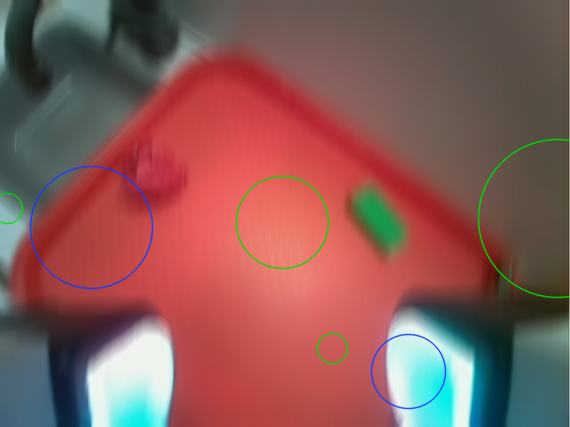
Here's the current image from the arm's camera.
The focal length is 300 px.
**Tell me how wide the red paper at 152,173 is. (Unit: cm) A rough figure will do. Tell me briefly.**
Measured across, the red paper at 152,173 comes to 5 centimetres.

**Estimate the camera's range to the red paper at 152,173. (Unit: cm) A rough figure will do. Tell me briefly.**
From where the picture was taken, the red paper at 152,173 is about 22 centimetres away.

